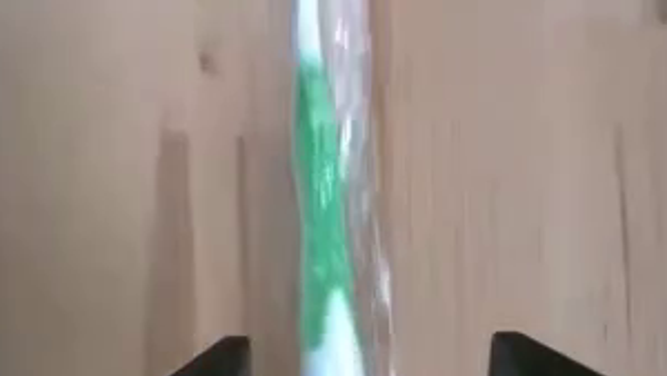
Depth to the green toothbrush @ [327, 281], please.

15.8 centimeters

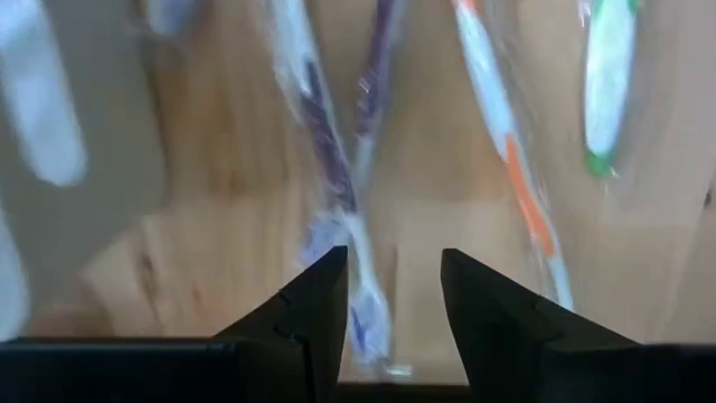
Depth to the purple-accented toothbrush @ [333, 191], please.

16.5 centimeters

